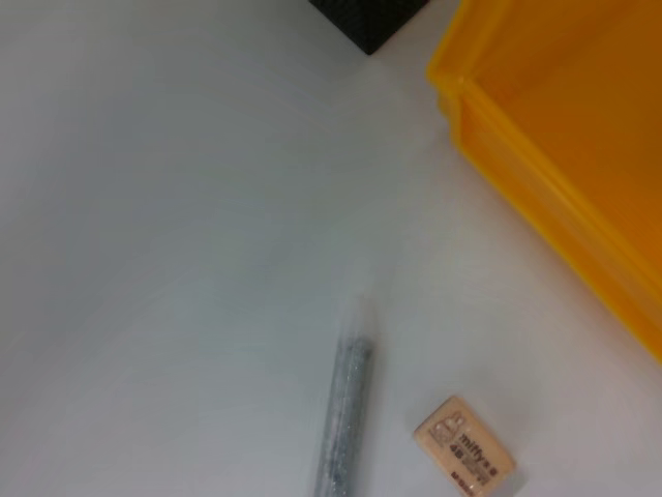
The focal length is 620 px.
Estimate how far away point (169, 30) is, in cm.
28.7
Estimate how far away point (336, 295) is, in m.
0.25
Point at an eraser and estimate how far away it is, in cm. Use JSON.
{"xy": [465, 446], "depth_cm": 22.5}
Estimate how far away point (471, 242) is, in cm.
25.0
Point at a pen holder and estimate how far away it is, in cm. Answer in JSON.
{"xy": [372, 22], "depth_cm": 24.9}
